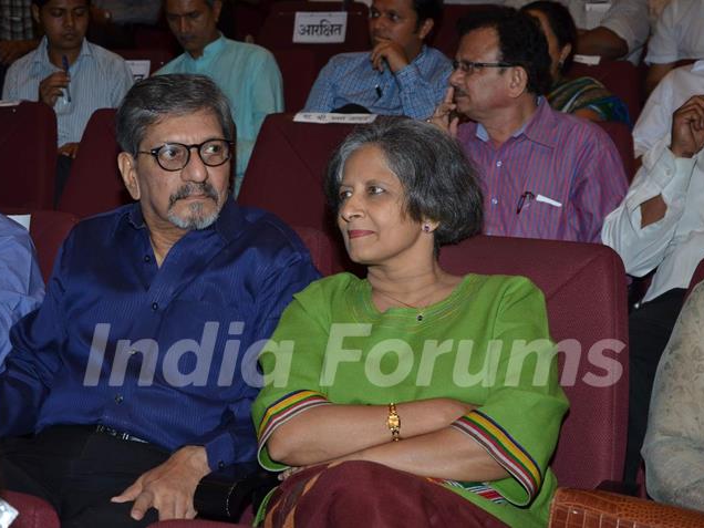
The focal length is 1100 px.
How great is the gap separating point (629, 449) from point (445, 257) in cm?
60

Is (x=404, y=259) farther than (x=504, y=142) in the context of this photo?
No

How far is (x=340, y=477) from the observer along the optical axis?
1.77 metres

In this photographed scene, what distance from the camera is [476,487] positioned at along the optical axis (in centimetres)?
203

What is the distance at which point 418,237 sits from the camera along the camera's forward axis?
231 cm

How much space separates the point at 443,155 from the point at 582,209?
841 mm

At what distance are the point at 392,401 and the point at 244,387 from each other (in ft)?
1.17

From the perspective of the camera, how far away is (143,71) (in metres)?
5.09

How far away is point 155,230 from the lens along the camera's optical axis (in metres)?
2.50

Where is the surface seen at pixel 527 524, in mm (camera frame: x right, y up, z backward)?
(323, -478, -2027)

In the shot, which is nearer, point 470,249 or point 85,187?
point 470,249

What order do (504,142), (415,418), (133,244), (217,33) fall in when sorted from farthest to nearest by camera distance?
1. (217,33)
2. (504,142)
3. (133,244)
4. (415,418)

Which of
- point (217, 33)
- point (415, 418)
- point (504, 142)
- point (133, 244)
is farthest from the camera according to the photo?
point (217, 33)

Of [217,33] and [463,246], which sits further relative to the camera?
[217,33]

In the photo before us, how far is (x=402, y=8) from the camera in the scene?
4.14 meters

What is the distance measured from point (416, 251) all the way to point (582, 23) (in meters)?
3.36

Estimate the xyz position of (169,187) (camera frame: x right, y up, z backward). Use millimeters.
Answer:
(-399, 167, -2415)

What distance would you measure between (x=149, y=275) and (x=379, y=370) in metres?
0.59

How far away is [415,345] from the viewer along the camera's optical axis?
217 cm

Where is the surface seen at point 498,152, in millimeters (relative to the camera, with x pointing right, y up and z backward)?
(421, 321, -3161)

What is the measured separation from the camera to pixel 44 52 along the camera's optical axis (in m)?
4.89

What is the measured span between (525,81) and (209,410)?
4.81 feet

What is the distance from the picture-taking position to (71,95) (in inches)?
185
